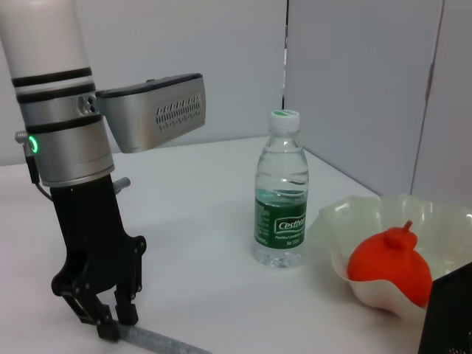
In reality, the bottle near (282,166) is 6 centimeters wide.
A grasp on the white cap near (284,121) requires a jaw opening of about 3 centimeters.
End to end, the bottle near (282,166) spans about 18 centimeters.
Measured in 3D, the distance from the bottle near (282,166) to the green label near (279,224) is 7 centimeters.
